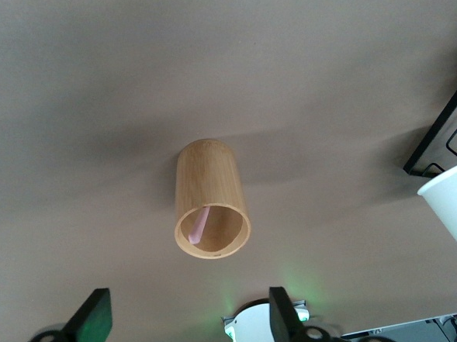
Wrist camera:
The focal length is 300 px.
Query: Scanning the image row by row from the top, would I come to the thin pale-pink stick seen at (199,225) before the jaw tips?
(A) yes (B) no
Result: (A) yes
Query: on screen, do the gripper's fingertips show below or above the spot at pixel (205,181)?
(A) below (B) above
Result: (A) below
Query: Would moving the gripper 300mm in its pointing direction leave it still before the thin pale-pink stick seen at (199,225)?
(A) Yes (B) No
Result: (B) No
